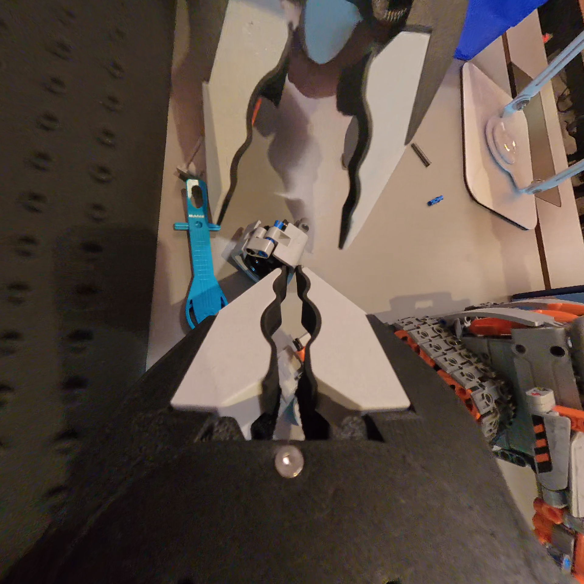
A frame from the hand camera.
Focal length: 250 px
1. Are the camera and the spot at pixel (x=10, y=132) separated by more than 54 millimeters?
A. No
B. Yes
B
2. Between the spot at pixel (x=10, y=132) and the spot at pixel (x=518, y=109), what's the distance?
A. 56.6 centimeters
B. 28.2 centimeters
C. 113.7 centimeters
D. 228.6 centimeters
A
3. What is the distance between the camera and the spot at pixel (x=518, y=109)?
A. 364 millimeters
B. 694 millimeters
A
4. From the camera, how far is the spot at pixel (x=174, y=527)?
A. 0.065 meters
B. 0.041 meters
B
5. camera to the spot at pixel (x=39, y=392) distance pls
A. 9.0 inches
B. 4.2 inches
B
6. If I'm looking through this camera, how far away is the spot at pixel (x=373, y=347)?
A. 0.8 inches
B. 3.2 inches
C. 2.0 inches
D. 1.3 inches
B
